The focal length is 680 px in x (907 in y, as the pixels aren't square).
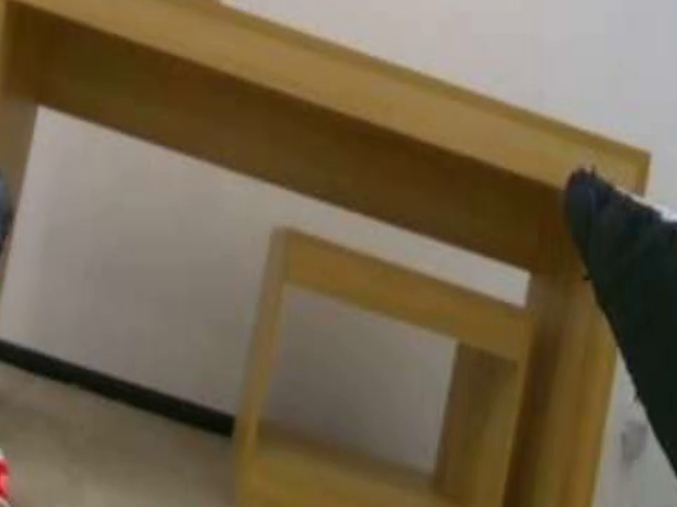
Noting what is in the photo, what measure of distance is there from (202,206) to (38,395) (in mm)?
595

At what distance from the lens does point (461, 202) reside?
1.738m

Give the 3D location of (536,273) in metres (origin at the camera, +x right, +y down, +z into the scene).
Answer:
(0.478, 0.035, 1.778)

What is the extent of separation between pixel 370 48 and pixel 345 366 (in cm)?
70.1

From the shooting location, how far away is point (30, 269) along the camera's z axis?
182.0 cm

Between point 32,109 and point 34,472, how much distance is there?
2.152ft

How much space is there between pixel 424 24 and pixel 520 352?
0.822 m

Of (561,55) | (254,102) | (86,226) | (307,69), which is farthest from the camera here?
(561,55)

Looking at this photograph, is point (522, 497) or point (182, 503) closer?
point (182, 503)

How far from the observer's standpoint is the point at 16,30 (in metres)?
1.299

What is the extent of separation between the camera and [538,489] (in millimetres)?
1596

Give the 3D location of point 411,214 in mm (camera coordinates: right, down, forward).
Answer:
(172, -74, 1739)

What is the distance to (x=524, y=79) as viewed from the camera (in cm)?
210.0

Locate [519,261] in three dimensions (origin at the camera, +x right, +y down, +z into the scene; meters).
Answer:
(0.447, 0.012, 1.811)

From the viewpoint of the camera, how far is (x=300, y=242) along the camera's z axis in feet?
4.899

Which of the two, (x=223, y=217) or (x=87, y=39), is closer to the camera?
(x=87, y=39)

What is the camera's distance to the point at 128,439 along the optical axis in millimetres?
1601

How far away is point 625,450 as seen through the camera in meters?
2.186

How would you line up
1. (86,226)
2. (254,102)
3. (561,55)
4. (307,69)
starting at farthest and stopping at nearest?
(561,55) → (86,226) → (254,102) → (307,69)

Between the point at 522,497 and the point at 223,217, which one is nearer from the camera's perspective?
the point at 522,497

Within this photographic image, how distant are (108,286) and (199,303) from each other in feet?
0.864

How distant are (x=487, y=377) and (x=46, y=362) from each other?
117.2 centimetres

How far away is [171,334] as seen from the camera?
190.3cm
